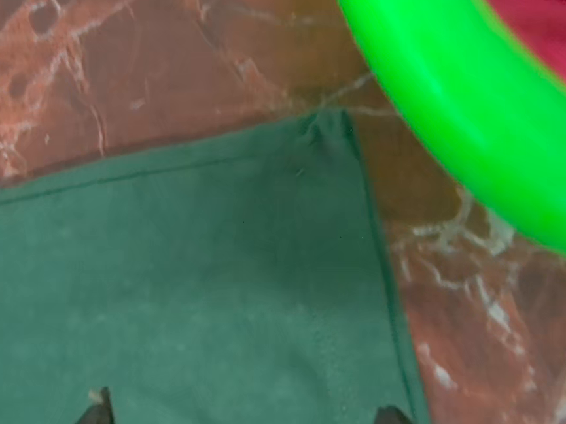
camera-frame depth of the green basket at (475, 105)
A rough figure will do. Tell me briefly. The depth of the green basket at (475, 105) is 6 cm.
